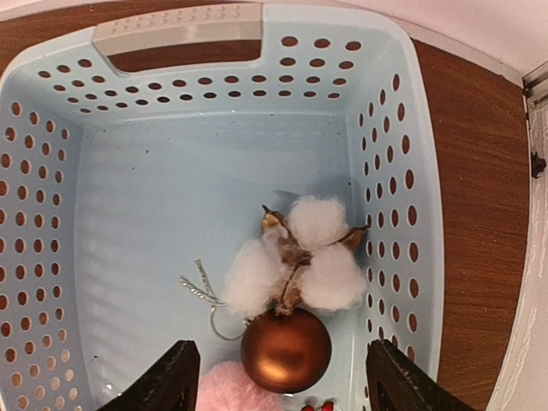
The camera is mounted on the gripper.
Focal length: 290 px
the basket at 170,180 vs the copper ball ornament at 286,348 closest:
The copper ball ornament.
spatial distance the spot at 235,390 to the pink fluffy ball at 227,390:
4 mm.
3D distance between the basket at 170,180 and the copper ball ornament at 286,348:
120 mm.
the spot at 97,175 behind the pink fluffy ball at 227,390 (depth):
43 mm.
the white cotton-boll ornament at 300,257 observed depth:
147 mm.
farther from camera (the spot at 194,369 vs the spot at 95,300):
The spot at 95,300.
